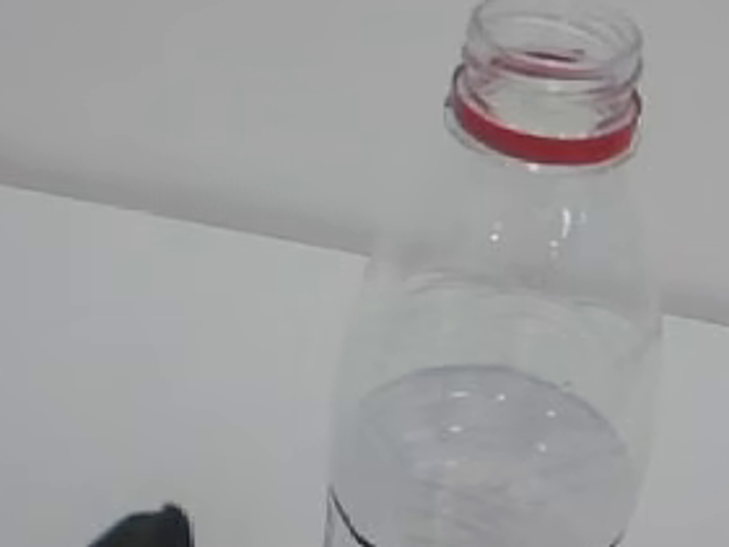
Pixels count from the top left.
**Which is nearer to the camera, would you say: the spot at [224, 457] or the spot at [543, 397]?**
The spot at [543, 397].

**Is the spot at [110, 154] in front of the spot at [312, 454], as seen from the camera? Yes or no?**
No.

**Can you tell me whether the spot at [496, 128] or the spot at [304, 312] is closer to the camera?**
The spot at [496, 128].

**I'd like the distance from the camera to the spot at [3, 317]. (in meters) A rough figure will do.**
Approximately 0.50 metres.

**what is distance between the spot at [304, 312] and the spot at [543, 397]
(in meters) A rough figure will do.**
Approximately 0.29 metres.

